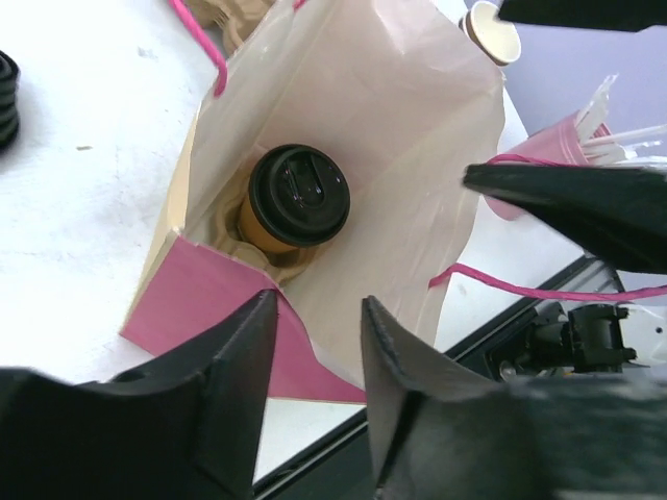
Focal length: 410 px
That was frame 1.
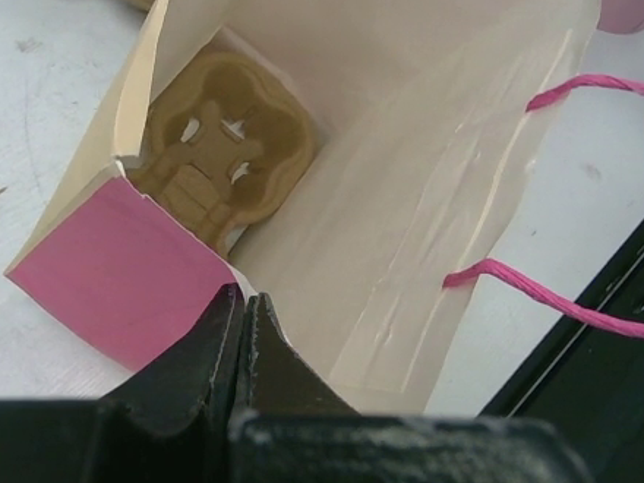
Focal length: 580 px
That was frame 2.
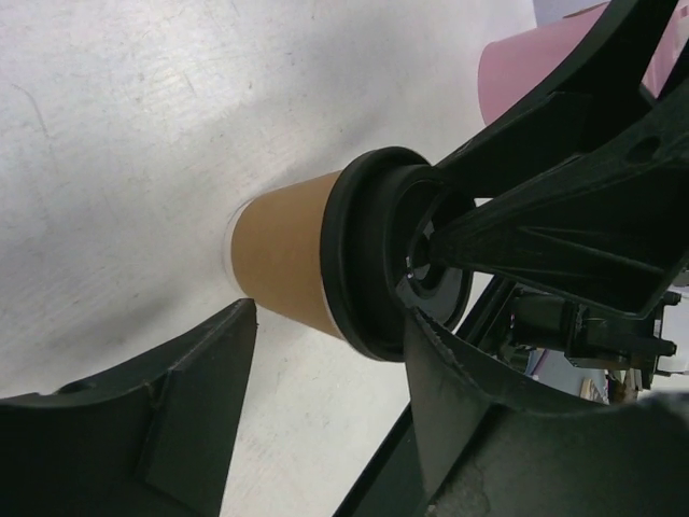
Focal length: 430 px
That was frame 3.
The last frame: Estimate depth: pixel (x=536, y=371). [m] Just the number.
0.559

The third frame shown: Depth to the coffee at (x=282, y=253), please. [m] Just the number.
0.178

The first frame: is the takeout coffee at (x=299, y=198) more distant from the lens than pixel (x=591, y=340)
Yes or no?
No

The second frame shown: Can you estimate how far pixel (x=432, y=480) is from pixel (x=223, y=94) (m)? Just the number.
0.385

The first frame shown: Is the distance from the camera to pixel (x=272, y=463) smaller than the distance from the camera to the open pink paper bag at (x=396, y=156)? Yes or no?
No

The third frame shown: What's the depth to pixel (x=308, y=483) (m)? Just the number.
0.271

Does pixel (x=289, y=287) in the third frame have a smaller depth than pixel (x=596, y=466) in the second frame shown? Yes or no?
Yes

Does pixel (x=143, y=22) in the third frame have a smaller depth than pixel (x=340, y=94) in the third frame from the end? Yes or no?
Yes

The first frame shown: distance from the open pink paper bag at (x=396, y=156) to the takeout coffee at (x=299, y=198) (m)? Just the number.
0.084

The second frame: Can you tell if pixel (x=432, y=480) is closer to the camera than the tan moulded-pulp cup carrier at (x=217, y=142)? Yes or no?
Yes

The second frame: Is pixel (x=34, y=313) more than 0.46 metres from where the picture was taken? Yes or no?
No

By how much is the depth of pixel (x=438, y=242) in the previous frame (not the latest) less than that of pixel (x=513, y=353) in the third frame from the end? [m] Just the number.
0.362

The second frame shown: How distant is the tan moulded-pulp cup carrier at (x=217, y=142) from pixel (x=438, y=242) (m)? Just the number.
0.226

